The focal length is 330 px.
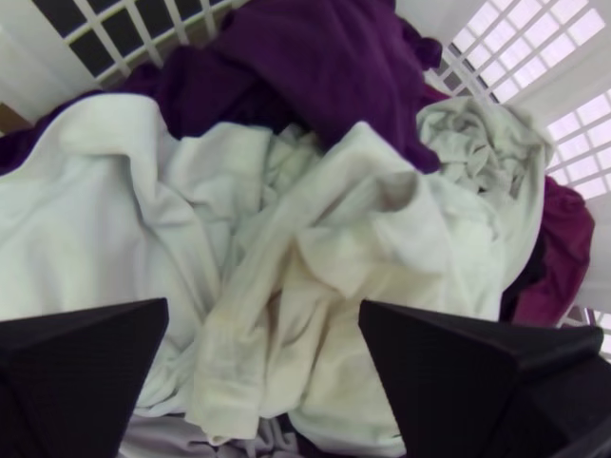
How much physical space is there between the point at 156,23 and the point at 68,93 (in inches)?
2.60

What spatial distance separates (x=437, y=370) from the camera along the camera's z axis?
0.226ft

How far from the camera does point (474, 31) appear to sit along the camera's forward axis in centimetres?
23.5

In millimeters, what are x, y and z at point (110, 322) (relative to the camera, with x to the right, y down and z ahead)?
(-46, 23, 66)

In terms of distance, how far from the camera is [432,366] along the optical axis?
71mm

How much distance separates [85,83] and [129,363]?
0.535 ft

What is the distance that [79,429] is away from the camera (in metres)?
0.05

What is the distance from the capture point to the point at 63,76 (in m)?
0.13

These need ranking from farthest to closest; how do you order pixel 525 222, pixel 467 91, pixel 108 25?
pixel 467 91
pixel 525 222
pixel 108 25

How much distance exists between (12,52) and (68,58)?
0.04 metres

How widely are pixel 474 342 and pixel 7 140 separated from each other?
22.6 cm

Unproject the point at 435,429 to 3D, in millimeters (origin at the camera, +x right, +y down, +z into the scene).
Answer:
(34, 49, 66)

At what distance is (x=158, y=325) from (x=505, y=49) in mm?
330

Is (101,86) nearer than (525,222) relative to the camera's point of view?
Yes

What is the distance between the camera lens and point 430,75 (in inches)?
11.22

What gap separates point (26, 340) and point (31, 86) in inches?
6.11

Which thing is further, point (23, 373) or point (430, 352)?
point (430, 352)

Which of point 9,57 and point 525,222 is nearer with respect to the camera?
point 9,57

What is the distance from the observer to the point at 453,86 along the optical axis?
0.28m

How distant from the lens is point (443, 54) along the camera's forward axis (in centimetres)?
28.0

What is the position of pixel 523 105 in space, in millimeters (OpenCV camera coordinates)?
(206, -110, 239)

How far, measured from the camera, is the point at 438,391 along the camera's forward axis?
6.7 centimetres

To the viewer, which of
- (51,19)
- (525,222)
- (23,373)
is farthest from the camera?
(525,222)
